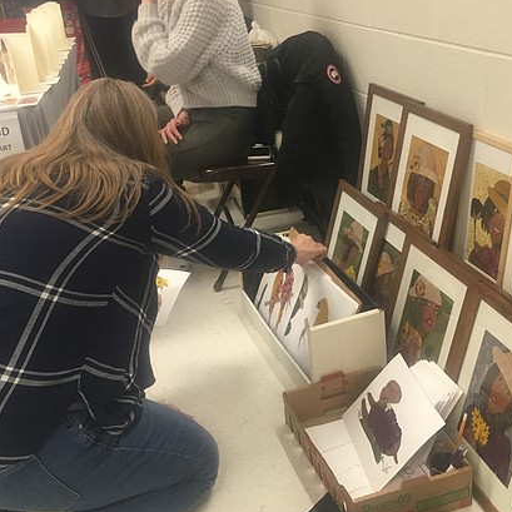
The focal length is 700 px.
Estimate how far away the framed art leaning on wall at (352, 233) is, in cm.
213.1
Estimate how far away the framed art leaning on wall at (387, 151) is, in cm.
207.4
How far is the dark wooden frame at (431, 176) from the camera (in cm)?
173.0
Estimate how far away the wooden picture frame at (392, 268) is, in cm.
194.5
